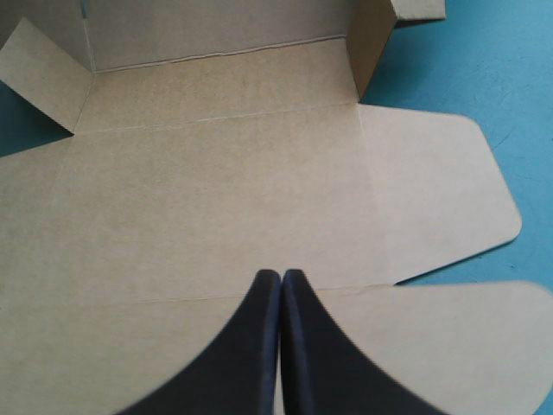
Query: How far is the spot at pixel [389, 75] from where the picture was taken?
Result: 435 mm
Query: How far would I have to move to get from the spot at pixel [473, 201] to the spot at pixel [47, 156] in a straight line?
Result: 365 mm
Query: Taking the spot at pixel [336, 296] as the closer one, how much farther is the spot at pixel [340, 64]?
Result: 166 mm
Query: Is the spot at pixel [47, 156] at less than 700 mm from the camera?
Result: yes
